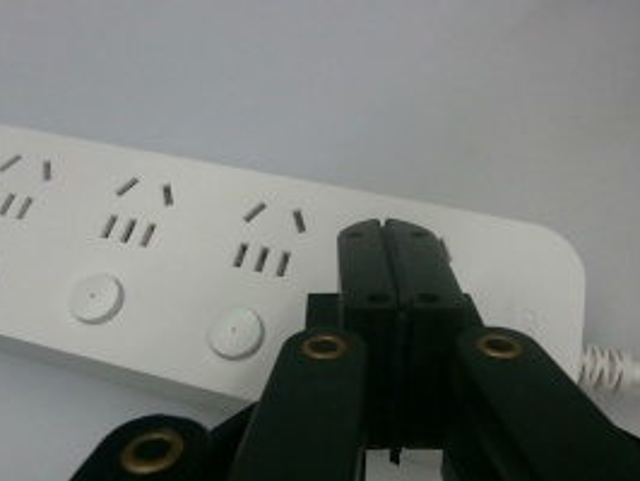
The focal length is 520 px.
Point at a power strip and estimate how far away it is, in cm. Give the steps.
Pixel: (128, 263)
Opposite edges: (211, 402), (254, 171)
Apparent size = sqrt((254 - 211)**2 + (402 - 171)**2) = 235 px
Real size ~ 7.0 cm
Distance from the camera = focal length * real size / apparent size = 520 * 7.0 / 235 = 15.5 cm
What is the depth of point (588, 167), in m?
0.189
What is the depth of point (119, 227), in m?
0.155
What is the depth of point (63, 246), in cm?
15.4
